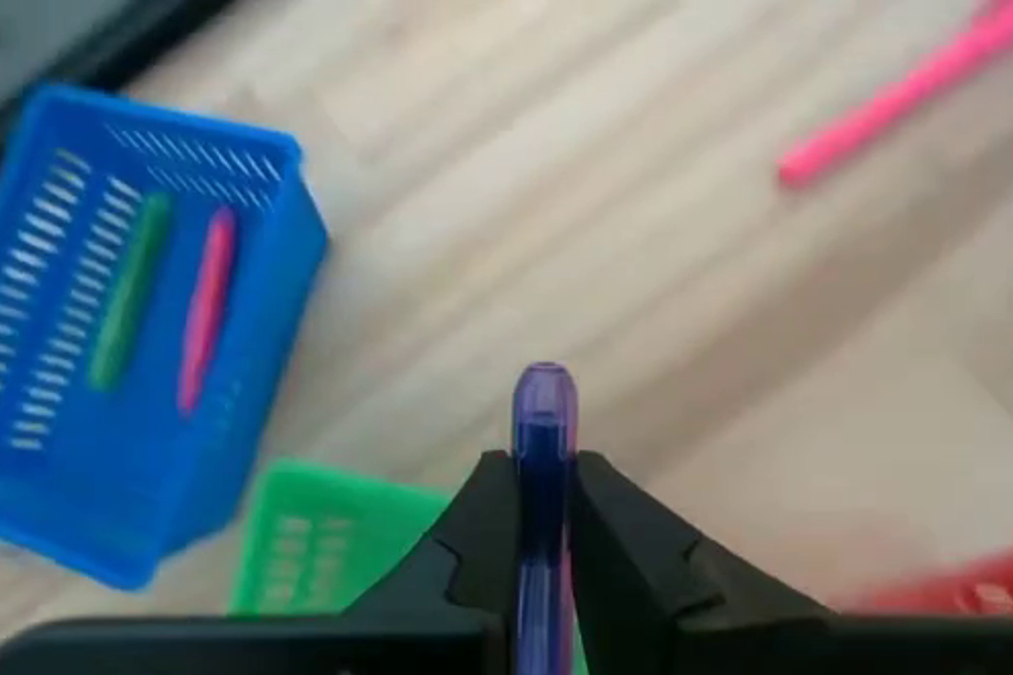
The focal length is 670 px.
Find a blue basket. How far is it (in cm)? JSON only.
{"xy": [74, 469], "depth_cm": 26.9}
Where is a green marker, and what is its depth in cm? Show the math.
Position in the image: (150, 228)
Opposite edges: (100, 390), (161, 193)
Size in the image = √((161 − 100)² + (390 − 193)²) = 206 px
Physical size ≈ 8.6 cm
Depth = focal length × physical size ÷ size in the image = 670 × 8.6 ÷ 206 = 28.0 cm
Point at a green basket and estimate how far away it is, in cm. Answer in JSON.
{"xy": [338, 522], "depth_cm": 23.1}
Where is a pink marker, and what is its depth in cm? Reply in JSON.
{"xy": [919, 91], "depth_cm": 22.9}
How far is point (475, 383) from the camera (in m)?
0.247
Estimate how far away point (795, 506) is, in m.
0.219
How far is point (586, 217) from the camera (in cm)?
25.0
